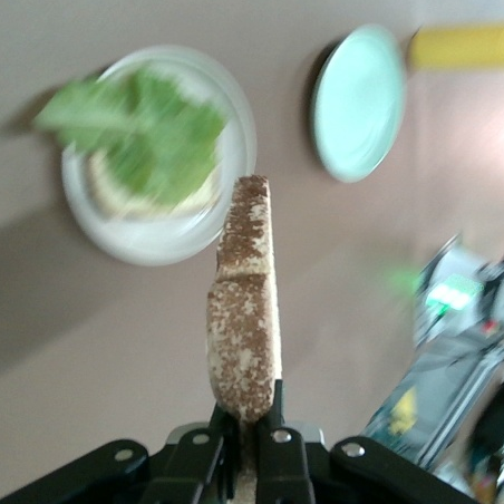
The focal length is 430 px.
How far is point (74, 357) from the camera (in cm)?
42.2
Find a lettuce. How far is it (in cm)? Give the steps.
Position in the image: (156, 135)
Edge pixels: (74, 81), (209, 174)
Apparent size = sqrt((209 - 74)^2 + (174 - 81)^2) = 164 px
Physical size: about 15.2 cm
Depth = focal length * physical size / apparent size = 430 * 15.2 / 164 = 39.9 cm
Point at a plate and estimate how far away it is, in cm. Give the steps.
Position in the image: (359, 94)
Edge pixels: (358, 28), (358, 180)
Apparent size = 180 - 28 = 152 px
Physical size: about 20.7 cm
Depth = focal length * physical size / apparent size = 430 * 20.7 / 152 = 58.6 cm
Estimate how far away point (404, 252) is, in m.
0.88
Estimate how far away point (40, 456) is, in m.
0.42
